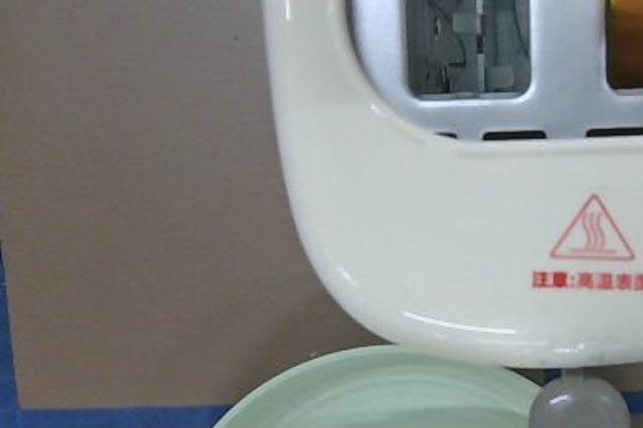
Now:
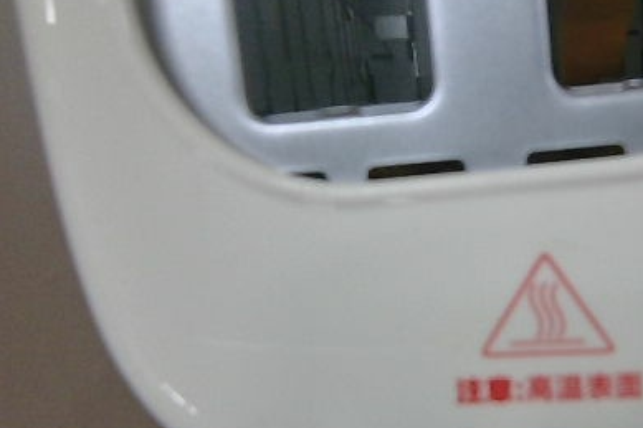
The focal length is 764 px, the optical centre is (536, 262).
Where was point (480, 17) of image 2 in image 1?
[562, 40]
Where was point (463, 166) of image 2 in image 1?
[545, 135]
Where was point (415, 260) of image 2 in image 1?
[511, 192]
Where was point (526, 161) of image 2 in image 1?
[586, 134]
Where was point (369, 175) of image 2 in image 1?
[484, 137]
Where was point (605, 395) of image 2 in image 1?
[627, 288]
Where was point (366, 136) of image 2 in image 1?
[483, 112]
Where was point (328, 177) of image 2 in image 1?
[458, 137]
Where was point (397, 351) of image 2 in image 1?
[495, 251]
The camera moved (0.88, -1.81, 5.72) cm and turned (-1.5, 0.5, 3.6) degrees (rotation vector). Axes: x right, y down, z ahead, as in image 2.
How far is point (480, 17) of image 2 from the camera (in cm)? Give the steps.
Same point in image 1: (562, 40)
Lens distortion: small
With the camera's turn undone = (562, 40) rotated by (1.5, -0.5, -3.6) degrees = (541, 17)
Parallax in x = 541 - 480 = 61 px
Pixels from centre = 541 - 536 = 5 px
Depth = (focal length · move right - pixels from centre · move ahead) / parallax = (764 · 0.88 - 5 · 5.72) / 61 = (672.32 - 28.6) / 61 = 643.72 / 61 = 10.6 cm
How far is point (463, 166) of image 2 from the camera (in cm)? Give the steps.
Same point in image 1: (545, 135)
Lens distortion: small
With the camera's turn undone = (545, 135) rotated by (1.5, -0.5, -3.6) degrees = (530, 114)
Parallax in x = 530 - 463 = 67 px
Pixels from centre = 530 - 536 = -6 px
Depth = (focal length · move right - pixels from centre · move ahead) / parallax = (764 · 0.88 - (-6) · 5.72) / 67 = (672.32 - (-34.32)) / 67 = 706.64 / 67 = 10.5 cm
